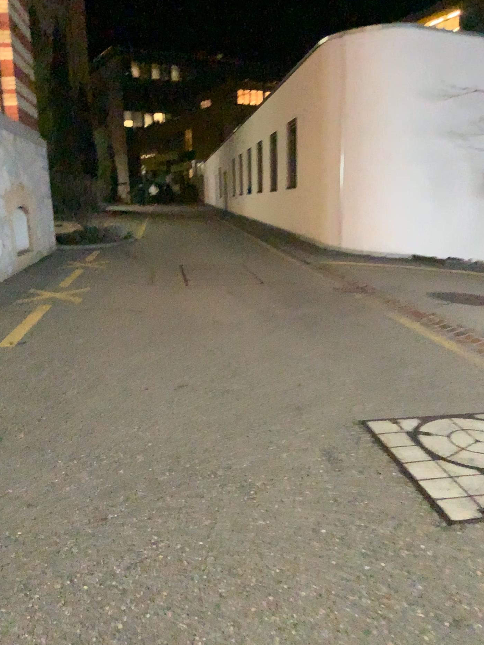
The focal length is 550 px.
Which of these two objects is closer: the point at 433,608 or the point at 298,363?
the point at 433,608

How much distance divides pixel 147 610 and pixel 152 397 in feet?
6.36

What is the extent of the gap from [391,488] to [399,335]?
8.27 ft

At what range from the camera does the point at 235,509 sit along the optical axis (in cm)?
246

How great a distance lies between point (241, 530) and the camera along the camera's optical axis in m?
2.31

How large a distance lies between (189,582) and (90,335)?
3265 mm

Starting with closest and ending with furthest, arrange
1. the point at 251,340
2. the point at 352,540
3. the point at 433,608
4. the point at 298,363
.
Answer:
the point at 433,608 < the point at 352,540 < the point at 298,363 < the point at 251,340

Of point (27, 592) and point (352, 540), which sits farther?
point (352, 540)

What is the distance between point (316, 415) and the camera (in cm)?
349

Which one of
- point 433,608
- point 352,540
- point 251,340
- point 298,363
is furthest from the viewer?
point 251,340

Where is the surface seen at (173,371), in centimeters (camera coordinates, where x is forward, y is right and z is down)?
(422, -52, 38)

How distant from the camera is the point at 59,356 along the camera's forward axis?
4.52m

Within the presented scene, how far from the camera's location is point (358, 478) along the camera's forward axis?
8.91 feet

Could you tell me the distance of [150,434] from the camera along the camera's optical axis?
3.20m

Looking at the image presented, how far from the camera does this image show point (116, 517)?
240 cm

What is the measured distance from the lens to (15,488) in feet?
8.60

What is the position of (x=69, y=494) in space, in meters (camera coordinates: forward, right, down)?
(2.57, -0.81, 0.80)

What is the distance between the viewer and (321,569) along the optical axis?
2.09 metres

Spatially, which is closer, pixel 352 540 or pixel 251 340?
pixel 352 540

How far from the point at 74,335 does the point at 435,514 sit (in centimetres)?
354

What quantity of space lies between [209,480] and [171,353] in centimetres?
200

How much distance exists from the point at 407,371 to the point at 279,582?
2.55 metres

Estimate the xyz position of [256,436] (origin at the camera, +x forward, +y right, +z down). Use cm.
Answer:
(318, 8, 66)
